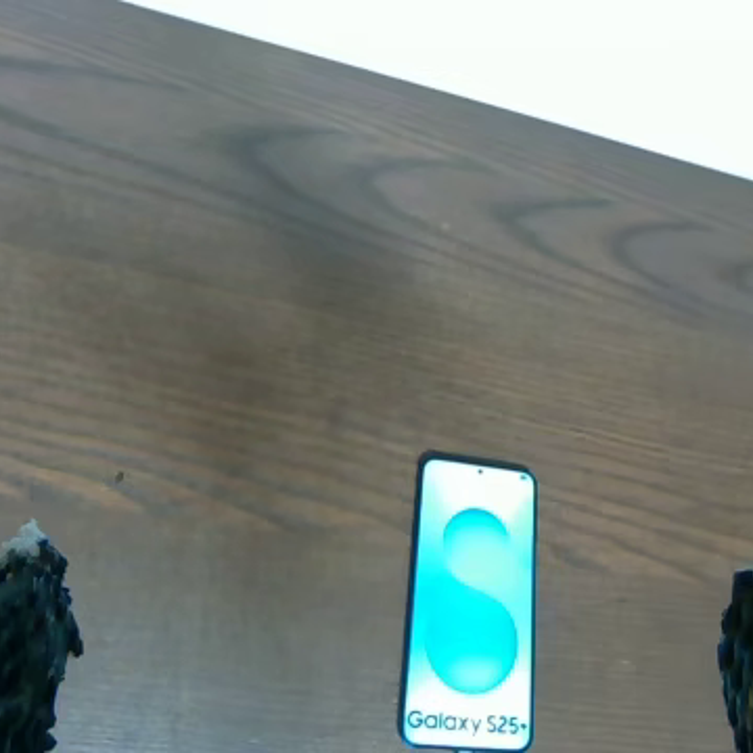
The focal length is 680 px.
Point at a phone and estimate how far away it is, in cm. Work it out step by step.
Pixel: (465, 710)
Endpoints: (409, 598), (535, 607)
Span in pixels = sqrt((535 - 409)^2 + (607 - 598)^2) = 126 px
True span: about 7.6 cm
Distance = focal length * true span / span in pixels = 680 * 7.6 / 126 = 41.0 cm
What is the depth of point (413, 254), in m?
0.472
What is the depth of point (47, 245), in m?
0.403
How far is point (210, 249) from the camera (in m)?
0.431
